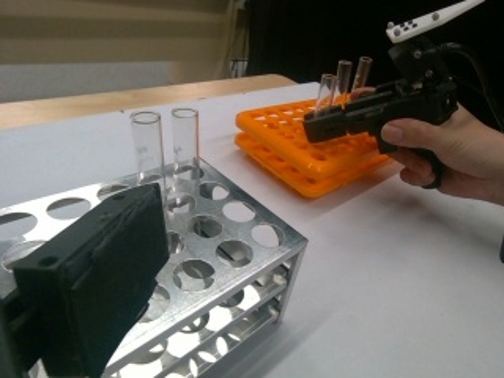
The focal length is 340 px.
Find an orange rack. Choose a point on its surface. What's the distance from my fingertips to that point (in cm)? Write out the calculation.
Where the fingertips would meet: at (327, 195), depth ≈ 11.2 cm
Orange rack: at (317, 167), depth ≈ 31.5 cm
Ahead = object depth - fingertip depth = 31.5 - 11.2 = 20.3 cm
Right of the fingertips ≈ 0.9 cm
Down from the fingertips ≈ -2.1 cm
Straight-line distance = √(ahead² + right² + down²) = √(20.3² + 0.9² + (-2.1)²) = 20.4 cm
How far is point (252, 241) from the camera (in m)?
0.178
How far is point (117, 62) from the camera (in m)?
1.511
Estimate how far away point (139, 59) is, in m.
1.570
